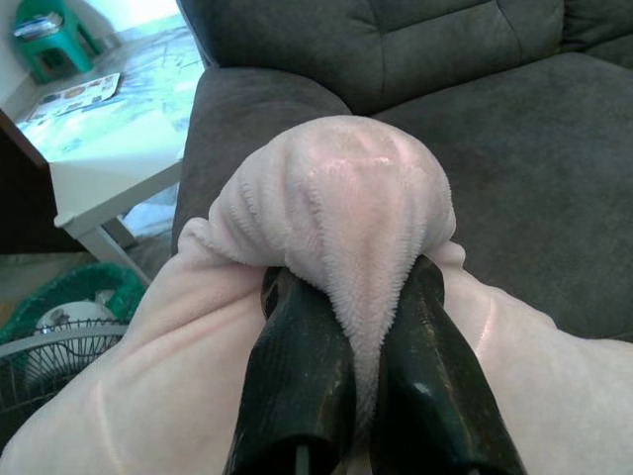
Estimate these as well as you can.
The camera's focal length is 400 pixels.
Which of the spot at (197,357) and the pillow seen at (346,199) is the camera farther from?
The spot at (197,357), it's more distant.

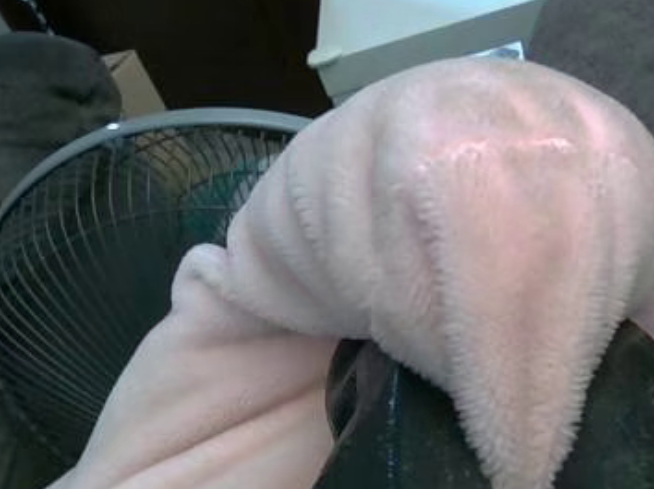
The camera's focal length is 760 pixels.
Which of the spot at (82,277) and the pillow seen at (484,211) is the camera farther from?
The spot at (82,277), it's more distant.

